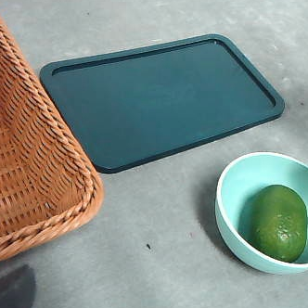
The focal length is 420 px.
- So is the wicker basket at <1, 191> closer to the fingertips, or the dark teal tray at <159, 99>?
- My pick is the wicker basket.
